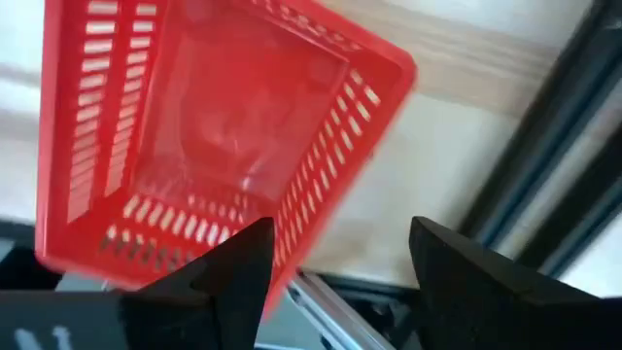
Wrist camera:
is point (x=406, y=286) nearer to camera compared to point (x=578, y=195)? No.
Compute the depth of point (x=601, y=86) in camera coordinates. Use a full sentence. Measured from the camera, point (x=601, y=86) is 154 mm away.
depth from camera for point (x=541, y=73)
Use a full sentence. From the viewpoint of this photo, point (x=541, y=73) is 165 mm away.
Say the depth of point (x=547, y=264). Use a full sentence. The depth at point (x=547, y=264) is 225 mm.
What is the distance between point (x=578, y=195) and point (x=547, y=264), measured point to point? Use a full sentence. Point (x=578, y=195) and point (x=547, y=264) are 57 mm apart.
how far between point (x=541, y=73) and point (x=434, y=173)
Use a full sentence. Measured in 3D, the distance from point (x=541, y=73) to point (x=434, y=173) is 77 mm.
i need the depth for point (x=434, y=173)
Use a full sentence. The depth of point (x=434, y=173) is 202 mm.
